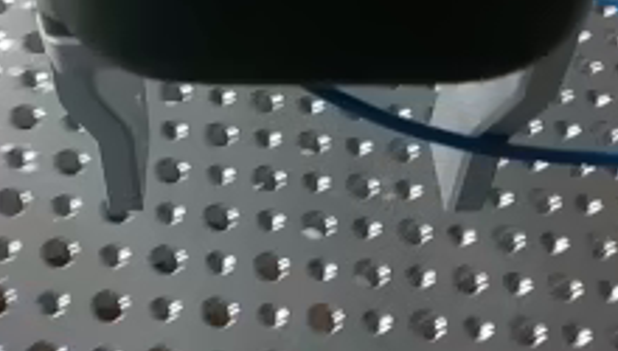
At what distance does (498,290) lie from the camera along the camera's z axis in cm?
24.5

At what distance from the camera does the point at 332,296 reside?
0.231 metres

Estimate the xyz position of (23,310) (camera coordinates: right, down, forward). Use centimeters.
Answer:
(-7.1, 3.4, 20.8)

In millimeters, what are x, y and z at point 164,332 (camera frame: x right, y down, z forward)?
(-36, 40, 214)

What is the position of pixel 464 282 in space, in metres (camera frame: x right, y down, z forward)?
(0.044, 0.030, 0.249)

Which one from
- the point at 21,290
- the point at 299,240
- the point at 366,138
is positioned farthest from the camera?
the point at 366,138

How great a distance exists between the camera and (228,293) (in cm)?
22.4

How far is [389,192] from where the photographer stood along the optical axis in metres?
0.254

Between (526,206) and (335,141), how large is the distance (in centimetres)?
6.0

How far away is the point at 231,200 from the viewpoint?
0.240 meters

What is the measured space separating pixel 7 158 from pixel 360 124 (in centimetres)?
10.6

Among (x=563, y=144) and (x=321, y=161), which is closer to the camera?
(x=321, y=161)

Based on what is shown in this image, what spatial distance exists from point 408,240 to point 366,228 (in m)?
0.013

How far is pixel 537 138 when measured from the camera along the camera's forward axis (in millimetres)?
279

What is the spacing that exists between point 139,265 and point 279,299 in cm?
3.8

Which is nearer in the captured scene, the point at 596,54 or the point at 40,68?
the point at 40,68

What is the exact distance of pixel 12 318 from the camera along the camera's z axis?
0.206 meters

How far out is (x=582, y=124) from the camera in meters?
0.287

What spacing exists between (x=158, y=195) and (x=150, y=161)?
0.011 metres

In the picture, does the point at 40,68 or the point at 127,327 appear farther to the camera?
the point at 40,68

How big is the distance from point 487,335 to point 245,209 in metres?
0.074

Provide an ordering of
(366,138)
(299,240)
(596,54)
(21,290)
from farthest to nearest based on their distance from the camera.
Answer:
(596,54) > (366,138) > (299,240) > (21,290)

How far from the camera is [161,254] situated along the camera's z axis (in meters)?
0.229
